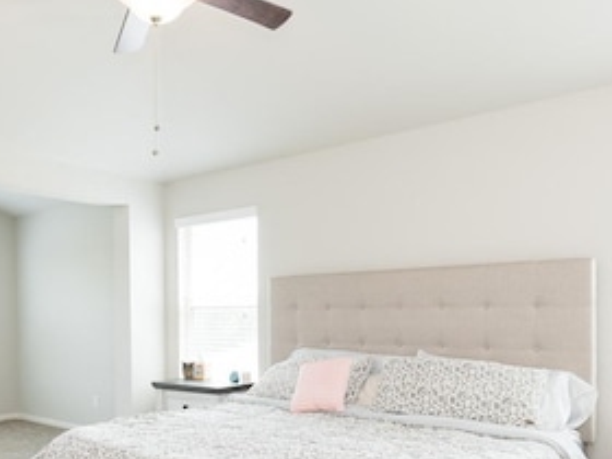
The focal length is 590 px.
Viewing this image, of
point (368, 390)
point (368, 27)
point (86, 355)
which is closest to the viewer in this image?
point (368, 27)

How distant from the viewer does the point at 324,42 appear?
9.56 ft

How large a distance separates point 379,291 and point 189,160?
1823 mm

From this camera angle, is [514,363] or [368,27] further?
[514,363]

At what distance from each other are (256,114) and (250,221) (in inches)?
52.4

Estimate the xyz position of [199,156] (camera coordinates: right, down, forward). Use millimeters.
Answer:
(-841, -544, 4600)

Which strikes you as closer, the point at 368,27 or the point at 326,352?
the point at 368,27

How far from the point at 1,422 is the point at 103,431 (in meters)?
4.40

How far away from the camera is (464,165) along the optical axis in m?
4.00

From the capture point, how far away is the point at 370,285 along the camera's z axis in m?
4.09

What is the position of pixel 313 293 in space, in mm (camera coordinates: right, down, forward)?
(29, 480, 4301)

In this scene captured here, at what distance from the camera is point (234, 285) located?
16.3ft

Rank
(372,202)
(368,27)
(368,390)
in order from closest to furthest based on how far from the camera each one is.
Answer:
(368,27) → (368,390) → (372,202)

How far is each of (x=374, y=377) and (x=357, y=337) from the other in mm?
523

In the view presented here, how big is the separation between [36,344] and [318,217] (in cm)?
384

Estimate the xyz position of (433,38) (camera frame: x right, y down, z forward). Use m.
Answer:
(0.53, -0.82, 2.95)

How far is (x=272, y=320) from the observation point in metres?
4.49

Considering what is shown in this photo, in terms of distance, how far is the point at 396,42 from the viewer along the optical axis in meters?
2.97

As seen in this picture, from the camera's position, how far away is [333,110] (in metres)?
3.78

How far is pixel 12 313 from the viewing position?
21.1ft

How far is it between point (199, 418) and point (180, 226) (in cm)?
259

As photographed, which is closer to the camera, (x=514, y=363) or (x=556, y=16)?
(x=556, y=16)

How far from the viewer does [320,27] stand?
2769 mm
